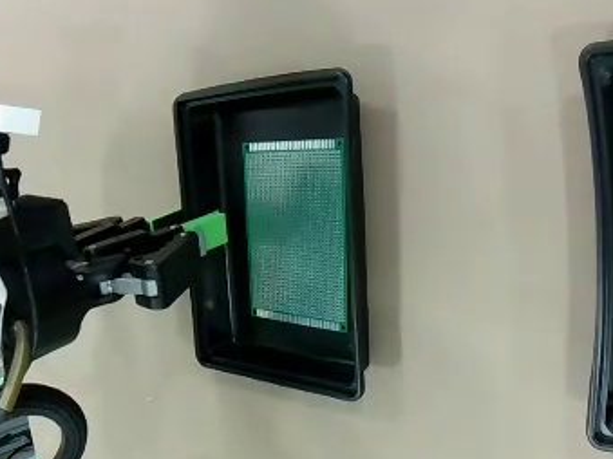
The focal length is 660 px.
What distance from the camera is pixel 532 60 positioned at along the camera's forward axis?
0.312m

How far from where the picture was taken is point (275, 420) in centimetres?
44.7

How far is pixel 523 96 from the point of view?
31.8cm

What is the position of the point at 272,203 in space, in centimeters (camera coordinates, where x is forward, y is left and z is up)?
(42.2, 2.2, 1.7)

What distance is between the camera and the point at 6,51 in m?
0.597

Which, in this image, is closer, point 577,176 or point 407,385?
point 577,176

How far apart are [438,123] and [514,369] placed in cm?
14.1

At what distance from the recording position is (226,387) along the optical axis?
0.472m

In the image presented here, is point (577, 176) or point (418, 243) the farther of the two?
point (418, 243)

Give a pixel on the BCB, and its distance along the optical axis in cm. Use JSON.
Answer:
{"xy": [299, 232], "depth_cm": 41.2}

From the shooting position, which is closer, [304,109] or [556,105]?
[556,105]

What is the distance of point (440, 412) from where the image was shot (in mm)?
368

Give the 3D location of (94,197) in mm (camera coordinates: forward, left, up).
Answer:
(538, 182, 30)

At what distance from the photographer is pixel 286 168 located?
16.22 inches

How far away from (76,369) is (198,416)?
17.2 centimetres

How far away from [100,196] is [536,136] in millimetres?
362

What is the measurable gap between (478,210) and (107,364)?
37.6cm

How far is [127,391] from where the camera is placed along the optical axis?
1.802 feet
